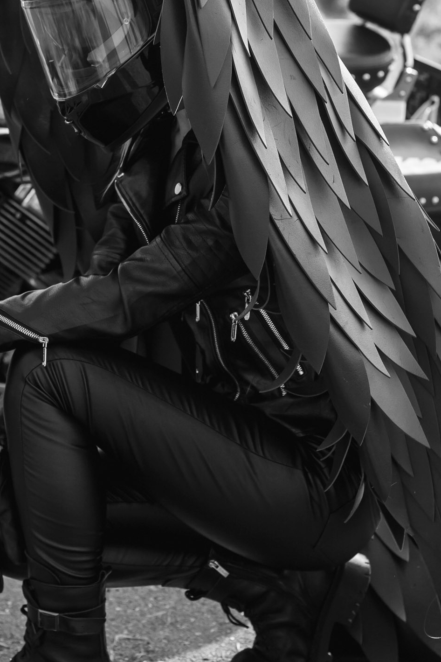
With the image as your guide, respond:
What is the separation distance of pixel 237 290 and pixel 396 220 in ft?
0.95

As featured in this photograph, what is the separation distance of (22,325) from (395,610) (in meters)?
0.82

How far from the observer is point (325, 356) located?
79.7 inches

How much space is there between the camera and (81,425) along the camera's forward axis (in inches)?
88.7

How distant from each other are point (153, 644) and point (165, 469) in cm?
77

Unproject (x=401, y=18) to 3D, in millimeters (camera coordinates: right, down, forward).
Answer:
(485, -836, 3816)

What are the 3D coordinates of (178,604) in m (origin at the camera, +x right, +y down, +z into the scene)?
(-0.09, 0.58, 3.12)

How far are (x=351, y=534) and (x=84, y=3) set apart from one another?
960 millimetres

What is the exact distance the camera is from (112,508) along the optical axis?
246cm

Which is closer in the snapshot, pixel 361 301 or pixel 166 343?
pixel 361 301

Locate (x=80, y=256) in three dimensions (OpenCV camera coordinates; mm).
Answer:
(-280, -149, 2848)

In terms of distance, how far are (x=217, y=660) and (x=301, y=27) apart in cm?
134

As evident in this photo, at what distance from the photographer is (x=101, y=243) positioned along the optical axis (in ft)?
7.82

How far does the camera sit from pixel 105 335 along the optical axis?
2.21 metres

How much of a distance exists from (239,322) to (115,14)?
1.71 ft

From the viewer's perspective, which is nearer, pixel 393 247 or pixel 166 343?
pixel 393 247

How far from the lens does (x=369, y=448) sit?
211 centimetres

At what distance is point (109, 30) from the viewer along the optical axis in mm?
2222

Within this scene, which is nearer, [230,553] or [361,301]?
[361,301]

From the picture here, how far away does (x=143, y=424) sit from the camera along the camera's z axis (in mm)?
2235

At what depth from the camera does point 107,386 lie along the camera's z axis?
87.8 inches
